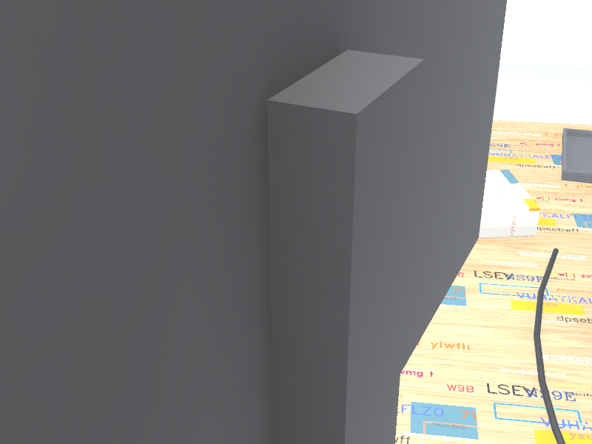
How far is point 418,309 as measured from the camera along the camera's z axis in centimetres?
41.9

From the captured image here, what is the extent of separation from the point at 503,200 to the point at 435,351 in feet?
0.694

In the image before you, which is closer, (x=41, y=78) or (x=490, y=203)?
(x=41, y=78)

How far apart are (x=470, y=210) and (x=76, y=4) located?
39.0cm

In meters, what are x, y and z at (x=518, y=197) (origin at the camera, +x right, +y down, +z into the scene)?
(0.206, -0.022, 0.735)

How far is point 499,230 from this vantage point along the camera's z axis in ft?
2.377

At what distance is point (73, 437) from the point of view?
0.160m

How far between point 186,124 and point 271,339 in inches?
3.59

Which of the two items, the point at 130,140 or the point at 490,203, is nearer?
the point at 130,140

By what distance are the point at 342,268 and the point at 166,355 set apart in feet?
0.183

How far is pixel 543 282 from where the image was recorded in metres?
0.650

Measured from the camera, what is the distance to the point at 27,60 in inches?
5.03

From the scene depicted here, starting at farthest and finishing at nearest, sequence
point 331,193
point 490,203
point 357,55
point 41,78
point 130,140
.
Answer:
point 490,203 > point 357,55 > point 331,193 > point 130,140 > point 41,78

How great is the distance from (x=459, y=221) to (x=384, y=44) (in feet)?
0.680

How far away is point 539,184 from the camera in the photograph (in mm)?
834

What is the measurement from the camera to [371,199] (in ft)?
0.723

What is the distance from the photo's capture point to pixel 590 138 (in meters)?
0.946

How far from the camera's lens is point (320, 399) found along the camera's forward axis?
0.241 meters

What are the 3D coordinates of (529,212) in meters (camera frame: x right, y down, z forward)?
(0.212, -0.008, 0.719)

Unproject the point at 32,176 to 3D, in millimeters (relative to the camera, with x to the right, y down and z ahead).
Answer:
(-45, -8, 134)

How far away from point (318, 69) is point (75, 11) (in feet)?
0.342

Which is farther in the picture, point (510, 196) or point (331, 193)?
point (510, 196)

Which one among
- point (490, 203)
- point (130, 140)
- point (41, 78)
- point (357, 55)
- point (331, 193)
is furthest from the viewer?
point (490, 203)
